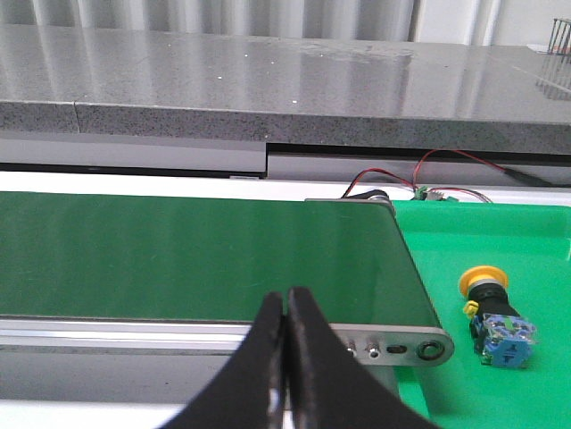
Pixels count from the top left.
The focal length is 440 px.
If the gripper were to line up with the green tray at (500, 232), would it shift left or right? The green tray at (500, 232)? right.
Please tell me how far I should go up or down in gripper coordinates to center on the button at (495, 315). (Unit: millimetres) The TCP, moving up or down in the tool frame to center on the button at (495, 315), needs to go 110 millimetres down.
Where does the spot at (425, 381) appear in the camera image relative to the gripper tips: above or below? In the camera image, the spot at (425, 381) is below the gripper tips.
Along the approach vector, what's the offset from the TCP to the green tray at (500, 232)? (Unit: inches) That'd be 11.7 inches.
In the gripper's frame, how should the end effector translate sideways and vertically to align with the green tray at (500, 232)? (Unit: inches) You'd move 8.4 inches to the right and 4.2 inches down.
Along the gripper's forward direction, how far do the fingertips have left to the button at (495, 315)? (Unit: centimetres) Close to 16.2 centimetres.
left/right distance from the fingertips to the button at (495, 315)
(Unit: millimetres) Probably 147 millimetres to the right.
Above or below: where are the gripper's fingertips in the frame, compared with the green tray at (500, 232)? The gripper's fingertips appear below the green tray at (500, 232) in the frame.
